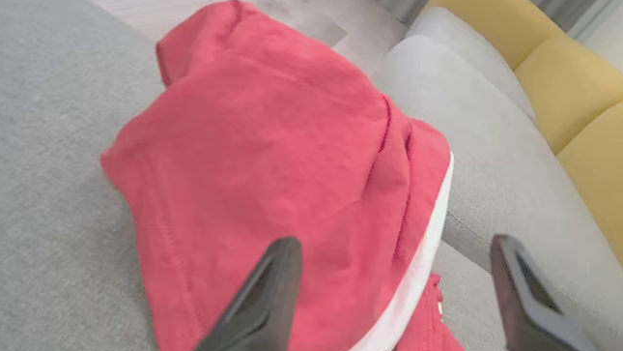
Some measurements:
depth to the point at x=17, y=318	0.18 m
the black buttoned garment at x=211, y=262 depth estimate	Not visible
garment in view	Yes
